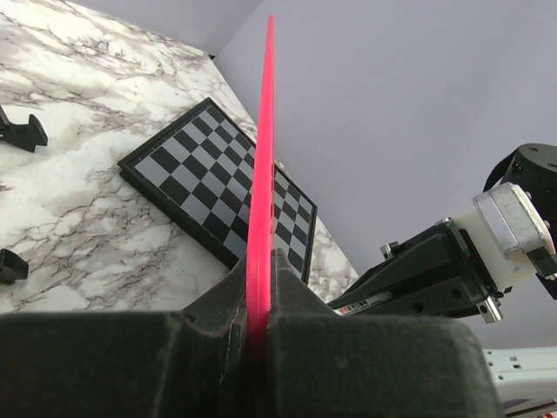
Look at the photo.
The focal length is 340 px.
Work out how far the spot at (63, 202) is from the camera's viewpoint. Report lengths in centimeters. 33.3 centimeters.
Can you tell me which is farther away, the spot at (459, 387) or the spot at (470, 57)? The spot at (470, 57).
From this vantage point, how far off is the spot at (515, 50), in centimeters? 60.3 centimeters.
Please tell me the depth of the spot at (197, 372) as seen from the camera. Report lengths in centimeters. 4.1 centimeters.
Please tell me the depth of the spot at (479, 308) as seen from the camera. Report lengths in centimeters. 24.5 centimeters.
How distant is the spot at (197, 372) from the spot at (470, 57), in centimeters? 76.3 centimeters.
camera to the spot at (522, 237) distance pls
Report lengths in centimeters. 19.7 centimeters.
